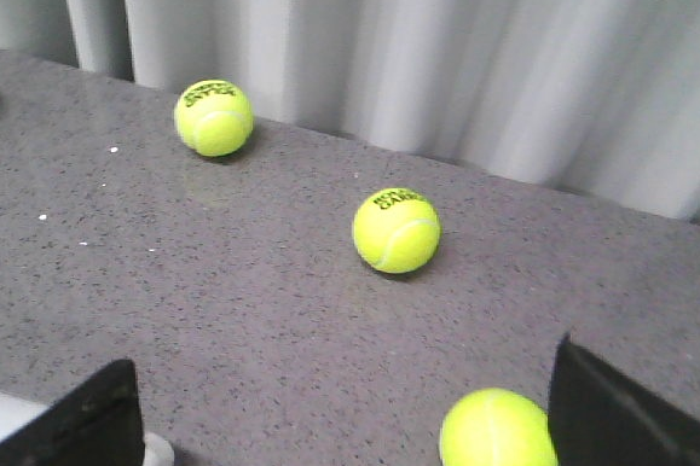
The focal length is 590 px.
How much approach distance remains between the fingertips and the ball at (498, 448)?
That'd be 16.8 cm.
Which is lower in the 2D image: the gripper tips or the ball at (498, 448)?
In the 2D image, the ball at (498, 448) appears lower than the gripper tips.
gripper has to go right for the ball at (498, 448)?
yes
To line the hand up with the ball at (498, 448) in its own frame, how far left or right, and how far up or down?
Go 8.5 cm to the right and 15.5 cm down.
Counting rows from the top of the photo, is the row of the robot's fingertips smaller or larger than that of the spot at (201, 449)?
The row number is smaller for the robot's fingertips.
